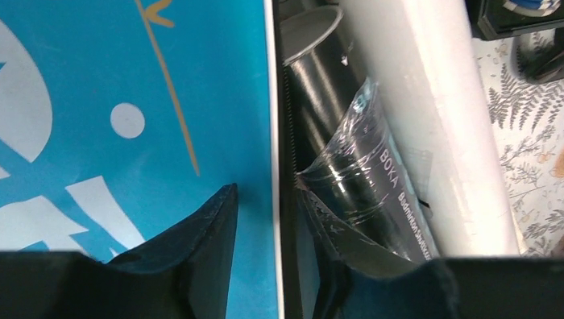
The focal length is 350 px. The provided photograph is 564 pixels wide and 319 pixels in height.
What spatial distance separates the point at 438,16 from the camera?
0.572 feet

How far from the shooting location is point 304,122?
0.573 ft

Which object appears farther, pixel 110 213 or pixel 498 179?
pixel 498 179

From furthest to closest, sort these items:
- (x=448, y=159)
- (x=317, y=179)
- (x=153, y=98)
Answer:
(x=448, y=159), (x=317, y=179), (x=153, y=98)

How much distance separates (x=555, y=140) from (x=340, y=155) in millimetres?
295

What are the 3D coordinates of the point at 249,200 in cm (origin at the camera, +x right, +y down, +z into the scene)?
(-1.5, 1.9, 15.7)

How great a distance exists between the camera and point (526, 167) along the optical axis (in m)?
0.355

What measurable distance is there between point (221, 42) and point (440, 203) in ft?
0.647

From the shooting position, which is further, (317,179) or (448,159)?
(448,159)

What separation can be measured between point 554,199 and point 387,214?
0.988 feet

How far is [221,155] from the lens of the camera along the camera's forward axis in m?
0.155

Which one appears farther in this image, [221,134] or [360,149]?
[360,149]

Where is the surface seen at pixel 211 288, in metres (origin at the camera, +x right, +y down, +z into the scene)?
(-0.019, 0.034, 0.092)

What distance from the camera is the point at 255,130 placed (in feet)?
0.476

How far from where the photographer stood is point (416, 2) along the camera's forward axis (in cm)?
16.7

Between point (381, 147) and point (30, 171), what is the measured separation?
18.1 cm

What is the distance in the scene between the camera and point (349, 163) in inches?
7.59

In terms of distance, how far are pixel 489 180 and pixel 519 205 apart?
180 millimetres

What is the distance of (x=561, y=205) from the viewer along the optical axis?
40.7 cm

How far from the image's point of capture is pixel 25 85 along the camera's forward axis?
0.465ft

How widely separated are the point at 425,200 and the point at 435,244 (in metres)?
0.058

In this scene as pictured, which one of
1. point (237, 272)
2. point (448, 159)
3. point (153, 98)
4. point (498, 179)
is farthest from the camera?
point (498, 179)

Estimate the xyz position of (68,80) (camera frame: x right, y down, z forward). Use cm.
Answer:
(-9.1, -3.3, 14.3)
